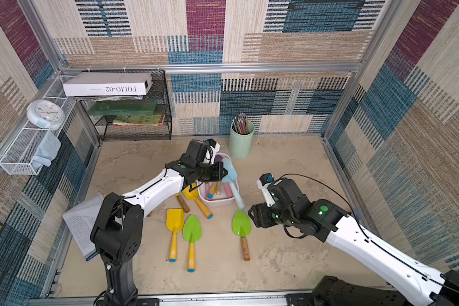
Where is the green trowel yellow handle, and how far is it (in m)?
(192, 230), 0.918 m
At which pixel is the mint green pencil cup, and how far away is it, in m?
(240, 144), 1.090 m
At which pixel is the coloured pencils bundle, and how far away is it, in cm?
(240, 121), 104.7 cm
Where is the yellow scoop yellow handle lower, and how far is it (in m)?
(174, 217), 0.935 m
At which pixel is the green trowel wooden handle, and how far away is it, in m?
(241, 225), 0.932 m
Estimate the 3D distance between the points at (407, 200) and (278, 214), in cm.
48.7
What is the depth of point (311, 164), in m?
1.12
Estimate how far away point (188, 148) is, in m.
0.72
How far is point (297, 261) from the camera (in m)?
0.85
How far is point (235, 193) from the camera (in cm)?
86.2
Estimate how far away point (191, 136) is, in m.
1.26
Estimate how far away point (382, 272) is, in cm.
45.4
